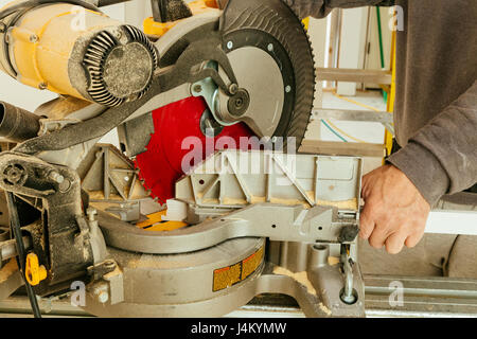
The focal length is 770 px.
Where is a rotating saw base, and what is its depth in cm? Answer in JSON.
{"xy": [186, 282], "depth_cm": 98.8}
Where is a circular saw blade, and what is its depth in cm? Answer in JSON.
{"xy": [178, 145], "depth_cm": 109.4}
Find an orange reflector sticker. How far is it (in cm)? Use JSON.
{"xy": [236, 271], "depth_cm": 102.7}
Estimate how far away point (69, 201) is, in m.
0.954
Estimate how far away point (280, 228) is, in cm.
105.7
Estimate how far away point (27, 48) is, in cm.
96.3
